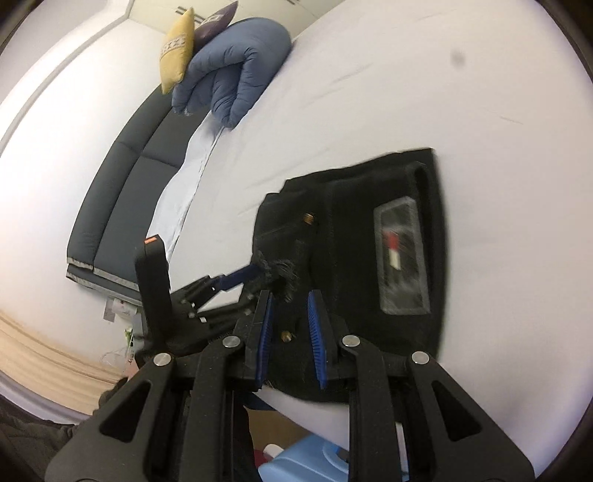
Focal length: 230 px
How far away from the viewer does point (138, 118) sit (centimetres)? Approximately 150.3 centimetres.
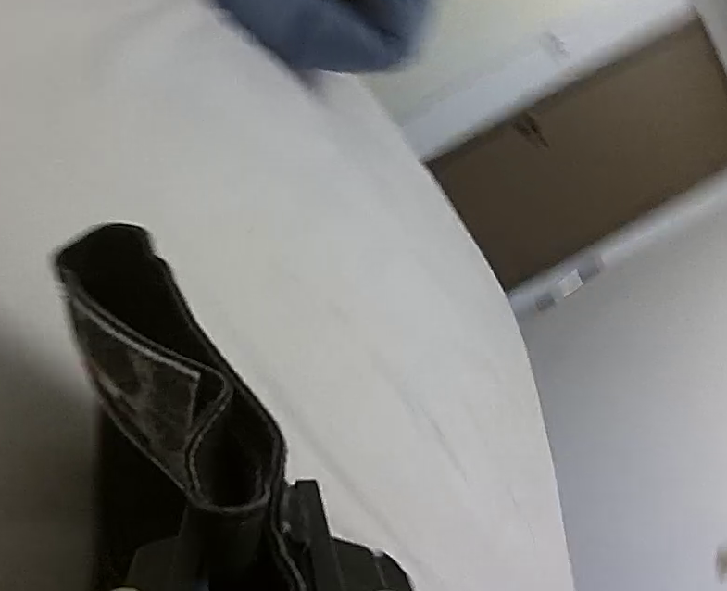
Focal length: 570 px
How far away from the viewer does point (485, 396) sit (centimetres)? Approximately 85.7 centimetres.
